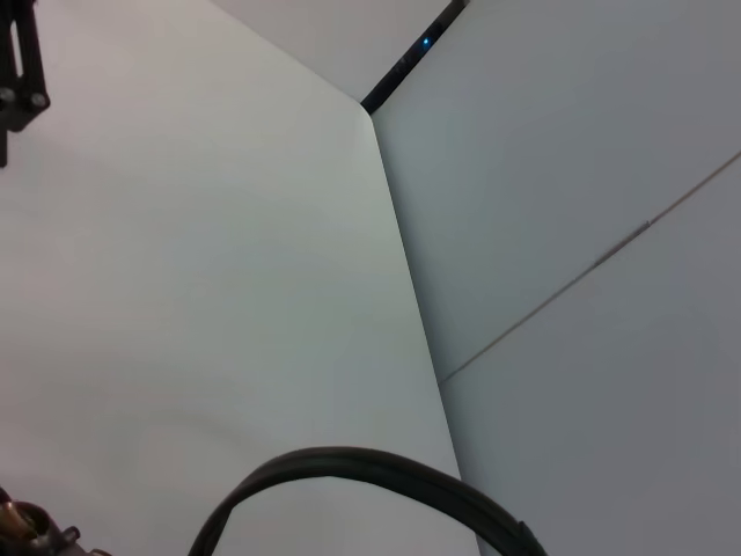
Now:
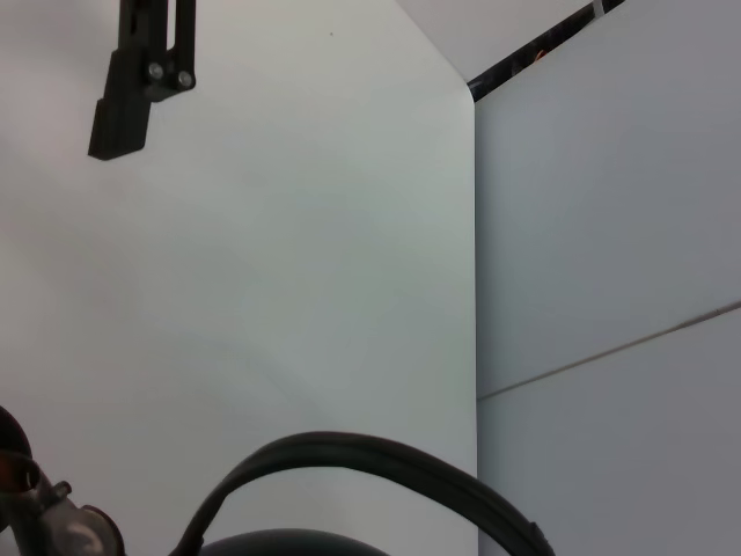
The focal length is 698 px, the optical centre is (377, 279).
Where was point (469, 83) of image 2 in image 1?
[362, 102]
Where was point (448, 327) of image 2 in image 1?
[396, 324]
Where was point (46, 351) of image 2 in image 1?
[11, 424]
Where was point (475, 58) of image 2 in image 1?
[361, 77]
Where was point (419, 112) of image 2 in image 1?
[321, 137]
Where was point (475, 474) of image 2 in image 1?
[453, 451]
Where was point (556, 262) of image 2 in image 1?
[478, 239]
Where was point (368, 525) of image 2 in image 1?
[361, 518]
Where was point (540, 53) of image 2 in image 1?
[419, 59]
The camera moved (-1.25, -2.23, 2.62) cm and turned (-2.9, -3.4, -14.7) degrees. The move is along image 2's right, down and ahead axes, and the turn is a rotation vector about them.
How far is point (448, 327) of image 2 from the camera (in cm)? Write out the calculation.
In image 1: (396, 324)
Lens distortion: small
Without the rotation = (396, 324) rotated by (2.9, 3.4, 14.7) degrees = (429, 298)
Shift in y = 298 − 327 = -29 px
Pixels from centre = 298 − 279 = 19 px
Depth = (focal length × move down − pixels from centre × move ahead) / shift = (698 × (-2.23) − 19 × 2.62) / (-29) = (-1556.54 − 49.78) / (-29) = -1606.32 / (-29) = 55.4 cm
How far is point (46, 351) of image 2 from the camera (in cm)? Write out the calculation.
In image 1: (11, 424)
Lens distortion: small
Without the rotation = (11, 424) rotated by (2.9, 3.4, 14.7) degrees = (45, 296)
Shift in y = 296 − 351 = -55 px
Pixels from centre = 296 − 279 = 17 px
Depth = (focal length × move down − pixels from centre × move ahead) / shift = (698 × (-2.23) − 17 × 2.62) / (-55) = (-1556.54 − 44.54) / (-55) = -1601.08 / (-55) = 29.1 cm
